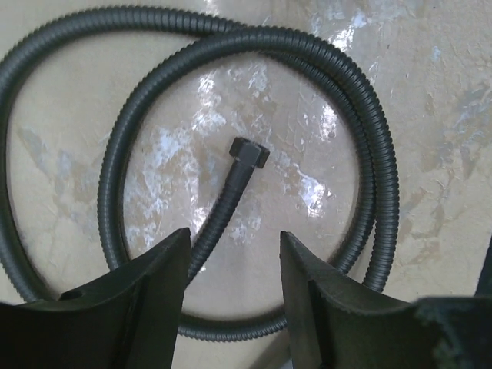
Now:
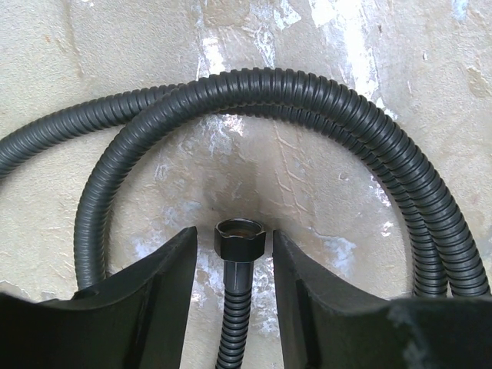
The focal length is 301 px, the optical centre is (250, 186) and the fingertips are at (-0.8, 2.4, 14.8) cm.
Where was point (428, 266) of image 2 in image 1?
[363, 217]
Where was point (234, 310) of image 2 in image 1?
[226, 204]
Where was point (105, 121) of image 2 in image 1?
[180, 28]
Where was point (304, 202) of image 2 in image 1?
[299, 144]
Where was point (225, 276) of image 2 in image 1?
[230, 173]
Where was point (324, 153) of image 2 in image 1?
[326, 115]
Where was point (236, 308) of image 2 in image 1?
[228, 203]
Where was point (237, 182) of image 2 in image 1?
[259, 113]
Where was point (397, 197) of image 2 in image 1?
[362, 161]
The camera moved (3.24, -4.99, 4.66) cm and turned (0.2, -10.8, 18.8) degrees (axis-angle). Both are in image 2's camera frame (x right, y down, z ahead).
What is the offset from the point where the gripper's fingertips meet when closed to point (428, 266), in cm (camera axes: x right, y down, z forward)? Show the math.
Same point in image 1: (363, 217)
Lens distortion: small
Without the rotation = (363, 217) rotated by (-0.2, 10.8, -18.8) degrees = (437, 169)
Parallax in y = 169 - 266 = -97 px
Pixels from centre = 169 - 186 = -17 px
Depth = (focal length * move down - pixels from centre * move ahead) / parallax = (301 * (-4.99) - (-17) * 4.66) / (-97) = (-1501.99 - (-79.22)) / (-97) = -1422.77 / (-97) = 14.7 cm
Right of the camera = (x - centre x) * depth / focal length = (428 - 250) * 14.7 / 301 = 8.7 cm
Down from the camera = (y - centre y) * depth / focal length = (266 - 186) * 14.7 / 301 = 3.9 cm
Offset = (right, down, depth) - fingertips = (8.7, 3.9, 14.7) - (-0.8, 2.4, 14.8) = (9.5, 1.5, -0.1) cm
Between the fingers? no
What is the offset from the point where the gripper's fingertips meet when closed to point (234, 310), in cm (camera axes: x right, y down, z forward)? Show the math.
Same point in image 1: (226, 204)
Lens distortion: small
Without the rotation = (226, 204) rotated by (-0.2, 10.8, -18.8) degrees = (289, 203)
Parallax in y = 203 - 310 = -107 px
Pixels from centre = 203 - 186 = 17 px
Depth = (focal length * move down - pixels from centre * move ahead) / parallax = (301 * (-4.99) - 17 * 4.66) / (-107) = (-1501.99 - 79.22) / (-107) = -1581.21 / (-107) = 14.8 cm
Right of the camera = (x - centre x) * depth / focal length = (234 - 250) * 14.8 / 301 = -0.8 cm
Down from the camera = (y - centre y) * depth / focal length = (310 - 186) * 14.8 / 301 = 6.1 cm
Offset = (right, down, depth) - fingertips = (-0.8, 6.1, 14.8) - (-0.8, 2.4, 14.8) = (0.0, 3.7, 0.0) cm
Between the fingers? no
